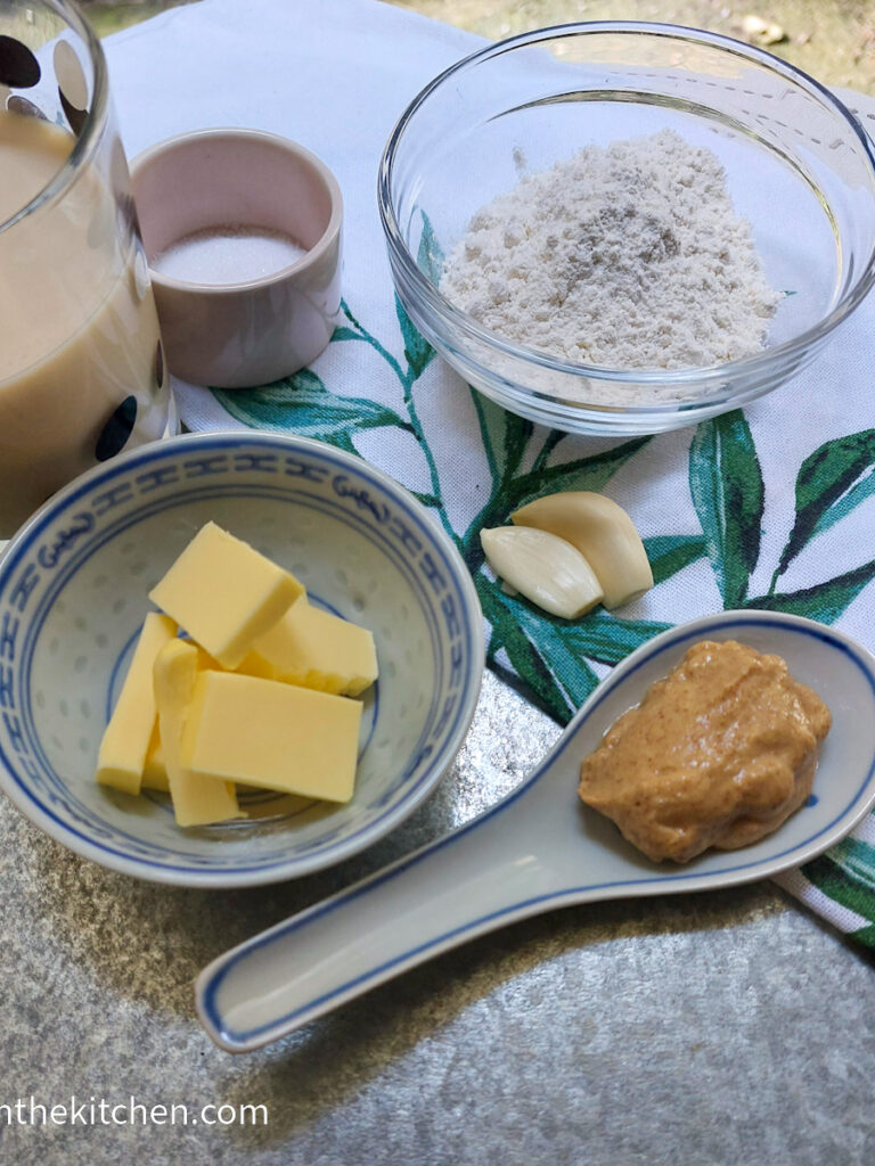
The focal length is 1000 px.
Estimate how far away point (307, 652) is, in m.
0.191
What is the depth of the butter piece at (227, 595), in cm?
18.1
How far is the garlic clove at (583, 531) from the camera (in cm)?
21.7
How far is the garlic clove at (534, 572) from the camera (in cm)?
21.6
